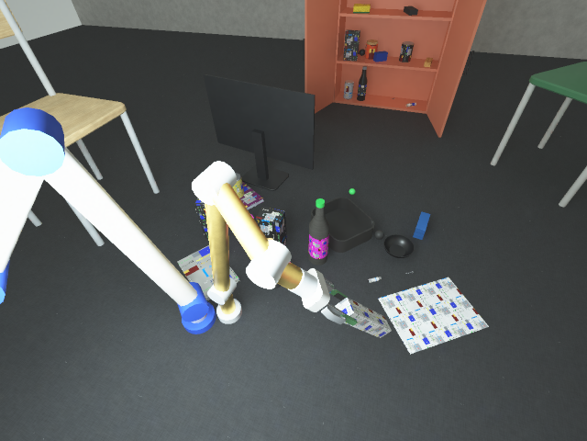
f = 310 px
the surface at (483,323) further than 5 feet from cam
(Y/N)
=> N
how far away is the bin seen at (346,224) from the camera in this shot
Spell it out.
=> five feet
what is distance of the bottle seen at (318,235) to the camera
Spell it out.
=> four feet
